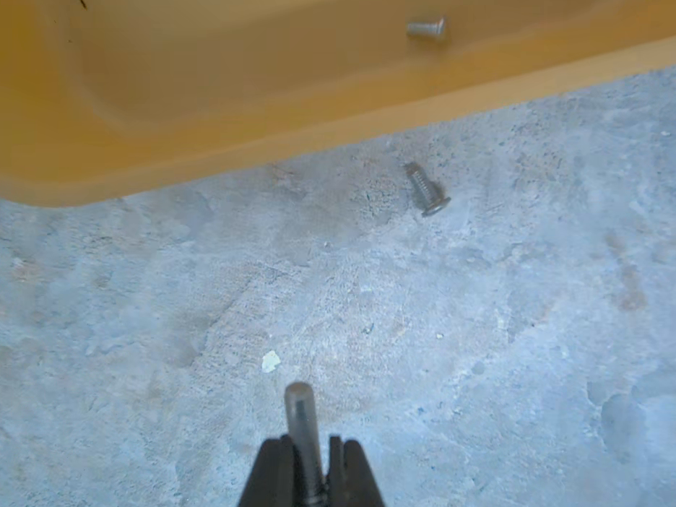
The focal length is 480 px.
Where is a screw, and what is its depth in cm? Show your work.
Location: (430, 195)
Endpoints: (410, 163), (439, 211)
Apparent span = √((439 - 410)² + (211 - 163)²) = 56 px
True span ≈ 1.9 cm
Depth = focal length · true span / apparent span = 480 · 1.9 / 56 = 16.3 cm
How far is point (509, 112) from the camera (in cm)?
16.7
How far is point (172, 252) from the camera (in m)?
0.191
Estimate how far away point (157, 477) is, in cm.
20.8
